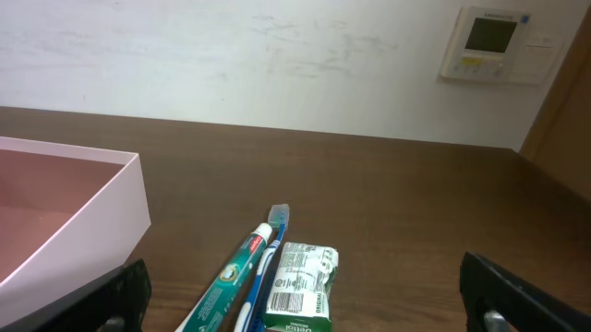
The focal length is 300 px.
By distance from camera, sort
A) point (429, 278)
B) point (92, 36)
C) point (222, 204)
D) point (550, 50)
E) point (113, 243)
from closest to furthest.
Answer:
point (113, 243) → point (429, 278) → point (222, 204) → point (92, 36) → point (550, 50)

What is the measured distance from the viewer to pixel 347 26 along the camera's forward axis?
53.6cm

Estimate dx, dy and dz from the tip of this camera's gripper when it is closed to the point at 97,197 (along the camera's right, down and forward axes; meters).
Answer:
(-0.156, -0.008, 0.143)

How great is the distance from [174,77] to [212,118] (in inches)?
4.14

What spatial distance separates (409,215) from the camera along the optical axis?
0.417 meters

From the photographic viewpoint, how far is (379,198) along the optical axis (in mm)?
446

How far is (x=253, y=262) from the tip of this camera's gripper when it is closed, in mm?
208

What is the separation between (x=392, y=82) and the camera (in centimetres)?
59.1

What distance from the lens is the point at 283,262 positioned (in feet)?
0.916

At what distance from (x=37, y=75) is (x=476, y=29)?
2.668ft

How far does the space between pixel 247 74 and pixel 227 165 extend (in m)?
0.197

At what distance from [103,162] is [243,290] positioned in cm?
19.0

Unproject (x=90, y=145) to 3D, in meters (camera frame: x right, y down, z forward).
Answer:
(-0.330, -0.032, 0.487)

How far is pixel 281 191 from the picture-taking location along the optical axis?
1.423 ft

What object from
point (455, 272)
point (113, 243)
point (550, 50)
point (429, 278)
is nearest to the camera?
point (455, 272)

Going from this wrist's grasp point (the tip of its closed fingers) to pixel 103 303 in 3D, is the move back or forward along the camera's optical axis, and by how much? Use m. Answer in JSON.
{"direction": "back", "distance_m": 0.026}

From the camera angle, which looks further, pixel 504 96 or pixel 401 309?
pixel 504 96

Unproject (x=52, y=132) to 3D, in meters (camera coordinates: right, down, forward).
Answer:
(-0.413, -0.056, 0.509)

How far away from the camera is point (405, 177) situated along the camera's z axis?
20.12 inches

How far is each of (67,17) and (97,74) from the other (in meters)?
0.097

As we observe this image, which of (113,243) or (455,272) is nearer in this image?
(455,272)

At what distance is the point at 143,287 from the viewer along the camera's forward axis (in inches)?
3.30

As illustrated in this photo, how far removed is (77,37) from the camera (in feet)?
1.710

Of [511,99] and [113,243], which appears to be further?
[511,99]

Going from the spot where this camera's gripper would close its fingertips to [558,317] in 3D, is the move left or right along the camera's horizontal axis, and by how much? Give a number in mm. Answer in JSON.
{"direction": "right", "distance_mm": 51}

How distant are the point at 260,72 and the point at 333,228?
1.114 feet

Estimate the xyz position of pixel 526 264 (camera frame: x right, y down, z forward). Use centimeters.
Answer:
(28.4, 12.1, 35.9)
